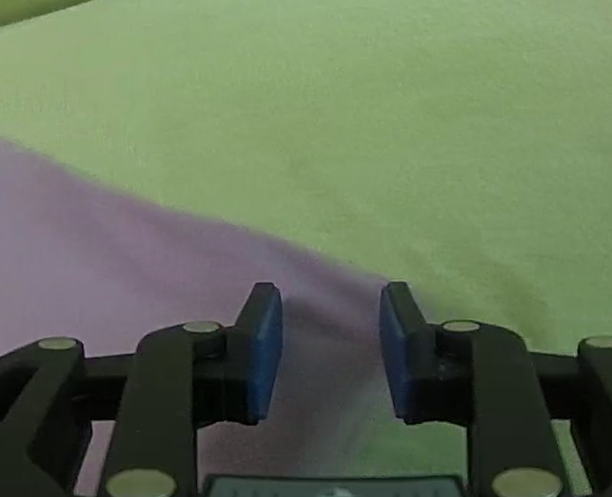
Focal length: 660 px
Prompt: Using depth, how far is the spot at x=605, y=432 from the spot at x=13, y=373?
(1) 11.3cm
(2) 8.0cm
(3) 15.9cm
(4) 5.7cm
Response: (2)

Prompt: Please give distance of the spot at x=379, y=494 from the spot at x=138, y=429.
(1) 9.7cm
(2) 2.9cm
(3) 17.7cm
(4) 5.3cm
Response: (2)

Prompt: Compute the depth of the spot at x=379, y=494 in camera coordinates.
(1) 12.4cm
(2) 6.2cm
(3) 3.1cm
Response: (2)

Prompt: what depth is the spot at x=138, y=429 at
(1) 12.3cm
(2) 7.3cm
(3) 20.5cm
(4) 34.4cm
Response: (2)

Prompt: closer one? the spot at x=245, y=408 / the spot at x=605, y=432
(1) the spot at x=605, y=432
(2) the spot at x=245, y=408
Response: (1)

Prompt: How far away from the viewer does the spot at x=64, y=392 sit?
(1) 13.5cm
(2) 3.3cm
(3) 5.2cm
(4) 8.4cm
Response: (4)

